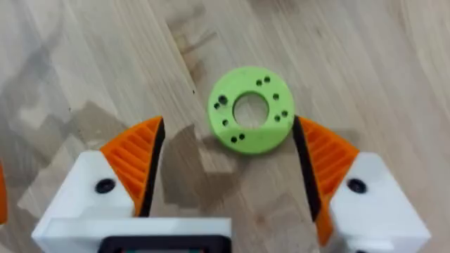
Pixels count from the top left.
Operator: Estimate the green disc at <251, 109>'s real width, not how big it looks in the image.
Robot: 8.7 centimetres
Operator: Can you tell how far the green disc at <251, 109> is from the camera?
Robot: 27.4 centimetres
